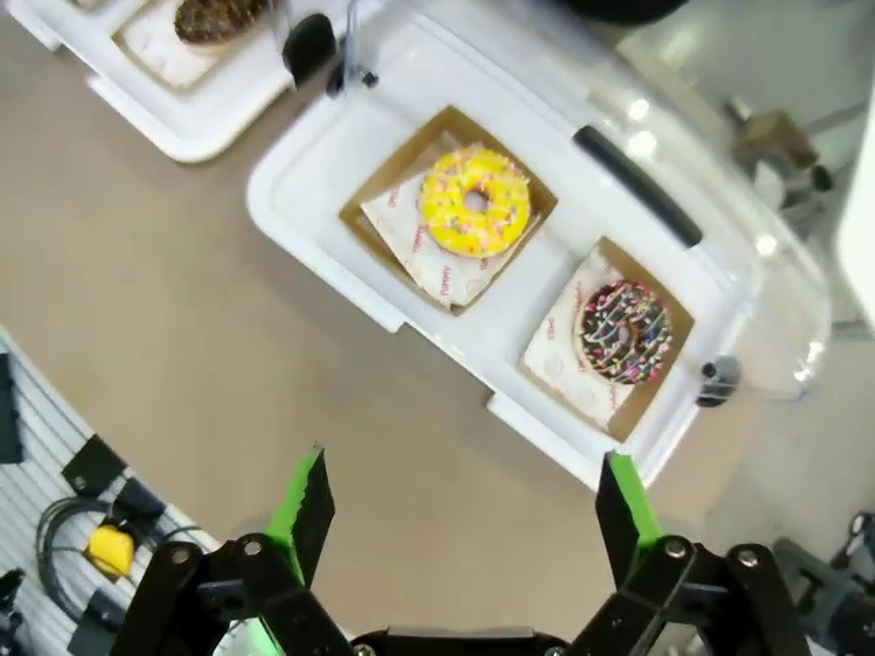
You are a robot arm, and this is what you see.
Is the sprinkled dark donut located at 205,21 lost if only the left half of the frame is kept? Answer in JSON.
=> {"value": "no"}
If the sprinkled dark donut located at 205,21 is towed to the left on screen, is it being pulled toward the yellow donut located at 472,233? Answer in JSON.
=> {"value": "no"}
If you index the photo as a matrix with rows counted from the top, does the sprinkled dark donut located at 205,21 sit in a later row than the chocolate donut located at 624,324? Answer in JSON.
=> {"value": "no"}
Using screen coordinates where y increases downward, is the dy needed to move a cursor from the sprinkled dark donut located at 205,21 to the yellow donut located at 472,233 negative or positive? Answer in JSON.
=> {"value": "positive"}
Reading the objects left to right like words in a sentence, does the chocolate donut located at 624,324 come before or after the yellow donut located at 472,233? Answer in JSON.
=> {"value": "after"}
